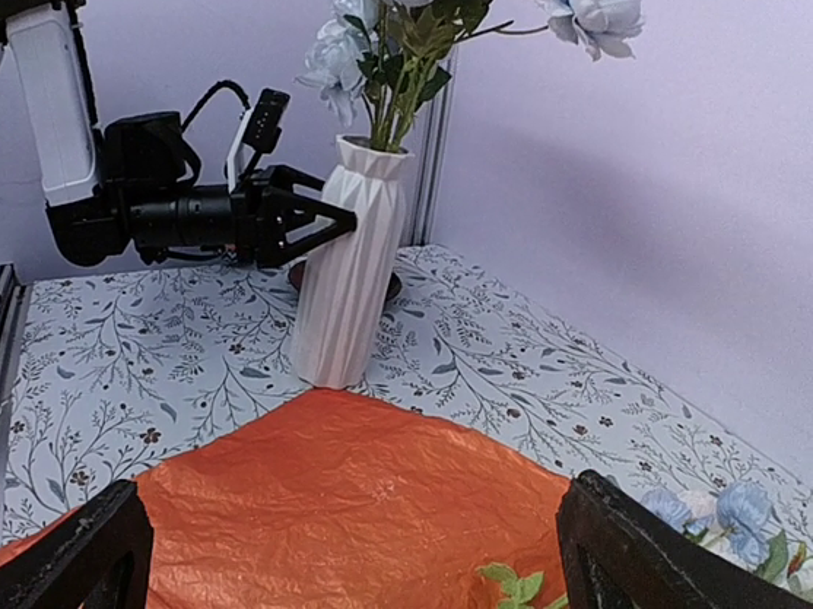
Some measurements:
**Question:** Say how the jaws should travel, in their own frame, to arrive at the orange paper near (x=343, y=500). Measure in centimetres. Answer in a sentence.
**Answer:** Move the gripper 0.4cm left, 22.3cm down and 17.0cm forward.

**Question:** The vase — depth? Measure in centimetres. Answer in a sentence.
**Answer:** I'd say 43.9cm.

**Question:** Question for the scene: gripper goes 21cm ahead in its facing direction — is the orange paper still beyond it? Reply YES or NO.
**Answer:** NO

